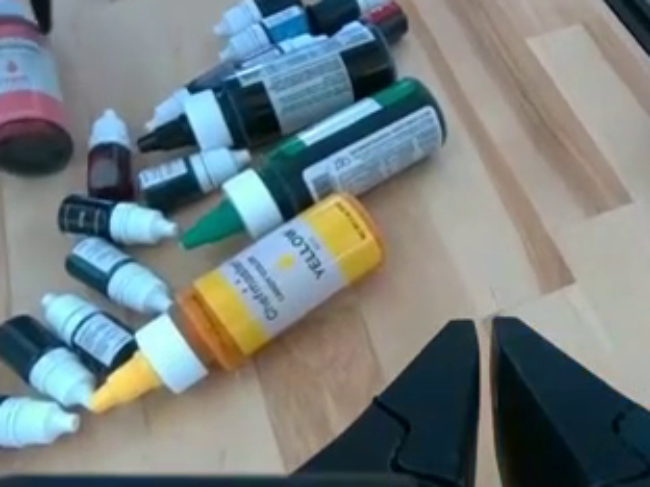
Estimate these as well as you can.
Can you tell whether the yellow bottle is broader than 4.7 centimeters? Reply YES or NO. NO
Where along the depth axis is the yellow bottle, counting from the camera (cm)? Leave out the unit. 24.3
